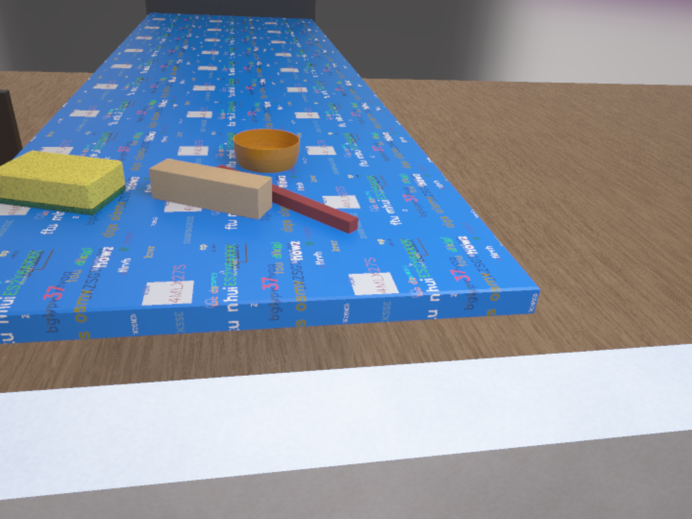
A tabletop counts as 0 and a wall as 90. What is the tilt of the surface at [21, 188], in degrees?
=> about 90°
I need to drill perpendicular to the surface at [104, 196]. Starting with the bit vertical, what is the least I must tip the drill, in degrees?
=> about 88°
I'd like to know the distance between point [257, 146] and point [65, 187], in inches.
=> about 10.5 inches
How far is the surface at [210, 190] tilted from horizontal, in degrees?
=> about 90°
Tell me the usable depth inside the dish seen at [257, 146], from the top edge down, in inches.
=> about 0.9 inches
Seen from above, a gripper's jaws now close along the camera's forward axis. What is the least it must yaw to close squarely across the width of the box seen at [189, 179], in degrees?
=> about 18°
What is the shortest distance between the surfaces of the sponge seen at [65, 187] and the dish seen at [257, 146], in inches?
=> about 5.5 inches
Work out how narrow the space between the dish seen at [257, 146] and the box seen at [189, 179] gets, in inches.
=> about 3.2 inches
